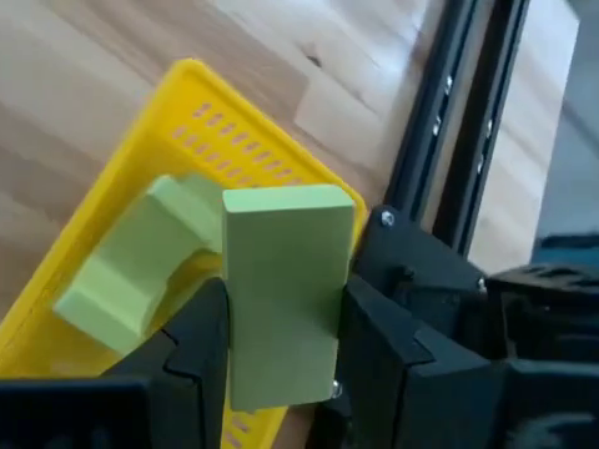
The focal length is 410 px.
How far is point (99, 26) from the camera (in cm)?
20.3
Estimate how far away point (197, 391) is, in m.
0.061
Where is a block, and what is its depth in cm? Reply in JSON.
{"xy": [288, 223], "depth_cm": 9.0}
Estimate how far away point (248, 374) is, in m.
0.103
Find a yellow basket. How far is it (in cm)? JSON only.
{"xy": [200, 132], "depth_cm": 18.8}
